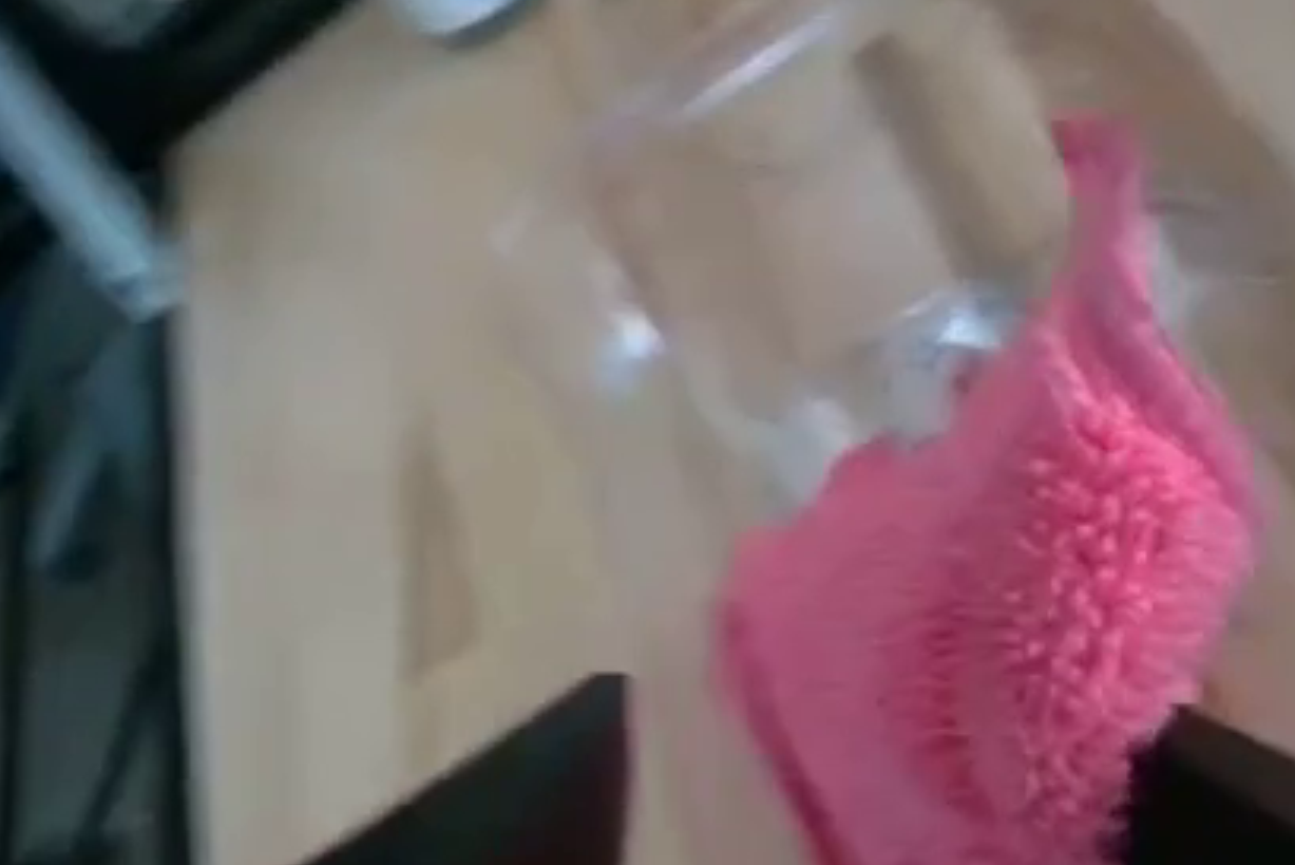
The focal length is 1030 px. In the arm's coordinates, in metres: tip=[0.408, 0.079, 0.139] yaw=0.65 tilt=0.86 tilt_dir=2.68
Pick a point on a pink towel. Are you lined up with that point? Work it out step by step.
Pink towel: pixel (976, 616)
Spot straight below the gripper: (1113, 844)
Gap right in the image: about 0.013 m (measured in the arm's xy plane; from this camera angle, the point appears left of the landing spot)
Gap up in the image: about 0.010 m
Image right, in the arm's axes = (cos(yaw), sin(yaw)) = (cos(0.65), sin(0.65)) = (0.796, 0.605)
Image up, in the arm's axes = (-sin(yaw), cos(yaw)) = (-0.605, 0.796)
Move = gap right * image right + gap up * image up = 0.013 * (0.796, 0.605) + 0.010 * (-0.605, 0.796) = (0.004, 0.016) m
Goal = tip + move = (0.408, 0.079) + (0.004, 0.016) = (0.412, 0.095) m
Distance to move = sqrt(0.004^2 + 0.016^2) = 0.016 m
Lined up (within 0.02 m)? 0.016 < 0.02, so yes
